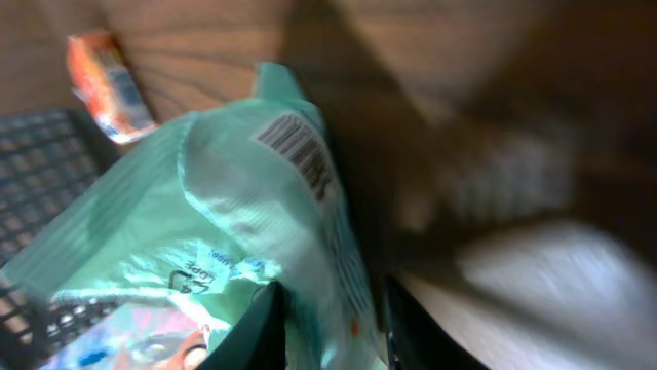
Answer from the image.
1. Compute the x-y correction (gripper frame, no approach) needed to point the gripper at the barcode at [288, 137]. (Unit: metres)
0.009m left, then 0.047m up.
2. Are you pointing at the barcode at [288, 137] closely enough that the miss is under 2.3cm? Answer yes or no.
No.
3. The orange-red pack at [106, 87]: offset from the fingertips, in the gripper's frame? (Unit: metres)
0.151m left, then 0.037m up, then 0.160m forward.
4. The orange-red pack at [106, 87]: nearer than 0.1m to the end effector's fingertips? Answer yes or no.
No.
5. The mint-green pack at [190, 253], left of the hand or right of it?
Left.
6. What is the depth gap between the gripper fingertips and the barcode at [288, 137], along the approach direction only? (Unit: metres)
0.009m.
